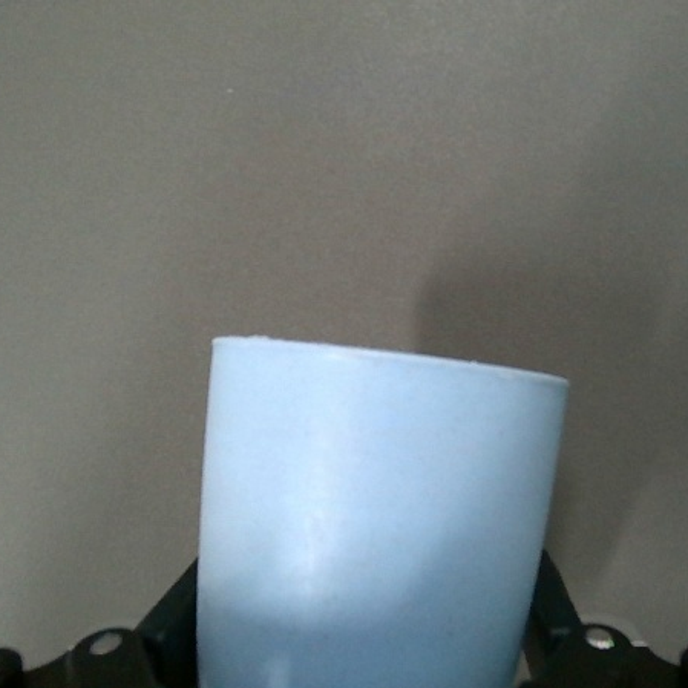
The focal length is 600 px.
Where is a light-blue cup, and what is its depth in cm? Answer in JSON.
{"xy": [377, 483], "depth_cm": 10.2}
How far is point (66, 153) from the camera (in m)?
0.228
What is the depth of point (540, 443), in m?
0.114
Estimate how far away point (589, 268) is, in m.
0.203
